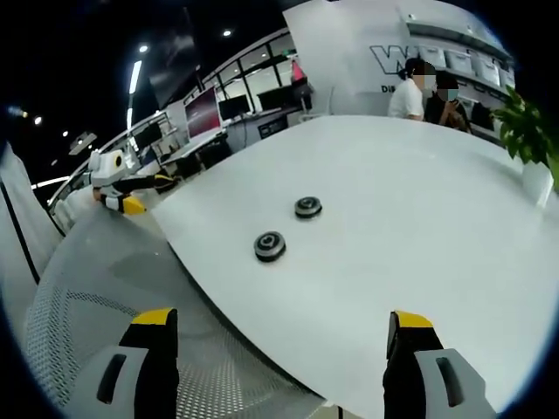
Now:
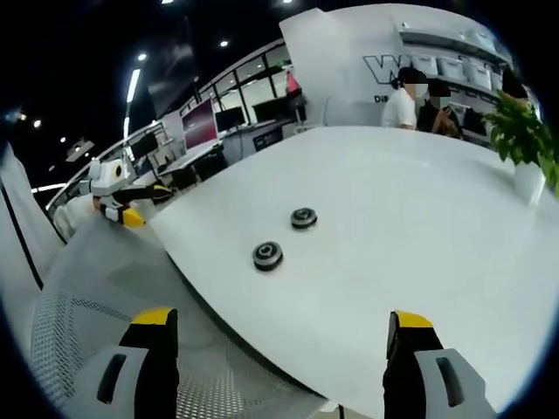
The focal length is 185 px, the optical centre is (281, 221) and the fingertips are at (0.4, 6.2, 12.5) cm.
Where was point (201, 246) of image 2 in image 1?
[202, 236]
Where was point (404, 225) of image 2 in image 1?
[411, 217]
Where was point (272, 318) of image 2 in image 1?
[272, 311]
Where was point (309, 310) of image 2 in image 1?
[311, 304]
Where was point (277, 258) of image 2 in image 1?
[279, 248]
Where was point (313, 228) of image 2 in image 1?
[317, 218]
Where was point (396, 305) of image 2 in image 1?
[397, 301]
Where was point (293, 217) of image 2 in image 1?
[297, 206]
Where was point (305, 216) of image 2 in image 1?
[309, 206]
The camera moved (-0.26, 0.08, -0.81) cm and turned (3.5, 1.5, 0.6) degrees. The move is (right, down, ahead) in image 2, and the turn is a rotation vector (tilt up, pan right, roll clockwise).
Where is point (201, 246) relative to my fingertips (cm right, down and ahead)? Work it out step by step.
In image 1: (202, 236)
Lens distortion: small
Corrected for the turn = (202, 236) rotated by (-3.5, -1.5, -0.6) degrees = (196, 249)
Parallax in x = 196 - 201 = -5 px, too small to triangulate
Depth ≈ 33.1 cm
Right of the camera ≈ -15.6 cm
Down from the camera ≈ 4.9 cm
From the fingertips = (right, down, depth) - fingertips = (-15.6, 4.9, 33.1) - (0.4, 6.2, 12.5) = (-16.0, -1.3, 20.6) cm
Between the fingers? no
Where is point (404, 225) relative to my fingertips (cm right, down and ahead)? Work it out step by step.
In image 1: (411, 217)
Lens distortion: too large to triangulate
Depth ≈ 24.5 cm
Right of the camera ≈ 19.4 cm
Down from the camera ≈ 0.7 cm
From the fingertips = (right, down, depth) - fingertips = (19.4, 0.7, 24.5) - (0.4, 6.2, 12.5) = (19.0, -5.5, 12.0) cm
Between the fingers? no
